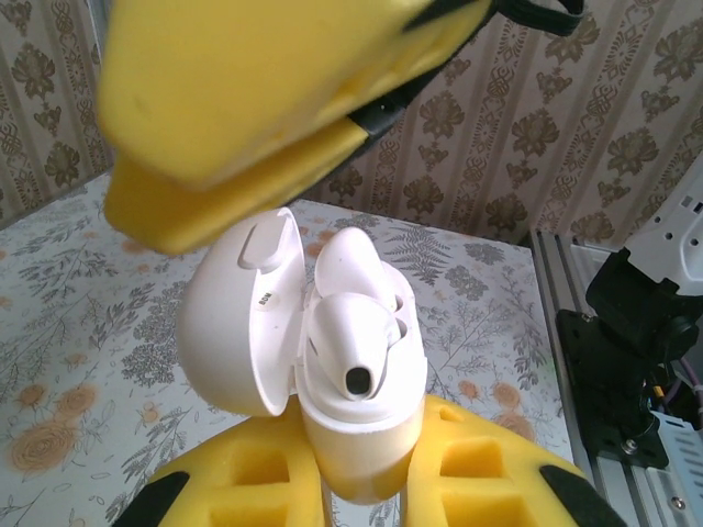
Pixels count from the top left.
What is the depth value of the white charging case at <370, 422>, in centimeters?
6.0 cm
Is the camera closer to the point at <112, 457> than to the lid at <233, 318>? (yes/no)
no
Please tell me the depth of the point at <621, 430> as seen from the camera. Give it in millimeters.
403 mm
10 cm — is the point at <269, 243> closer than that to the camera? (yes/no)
yes
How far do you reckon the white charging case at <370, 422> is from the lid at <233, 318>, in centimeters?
2.4 cm
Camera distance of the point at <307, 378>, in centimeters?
6.3 cm
